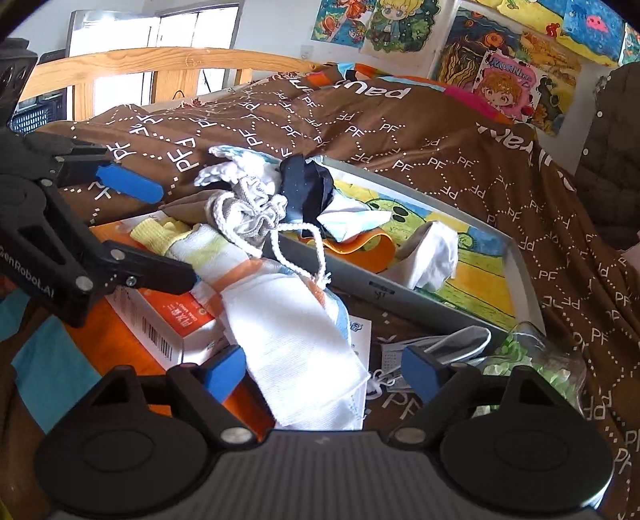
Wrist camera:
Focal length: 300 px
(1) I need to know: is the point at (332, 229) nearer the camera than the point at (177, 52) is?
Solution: Yes.
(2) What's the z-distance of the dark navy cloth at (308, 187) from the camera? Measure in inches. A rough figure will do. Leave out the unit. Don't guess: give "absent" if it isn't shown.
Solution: 11
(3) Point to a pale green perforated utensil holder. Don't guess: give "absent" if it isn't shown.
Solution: absent
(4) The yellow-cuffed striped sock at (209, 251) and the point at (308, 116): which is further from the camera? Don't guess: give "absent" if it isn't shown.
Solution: point at (308, 116)
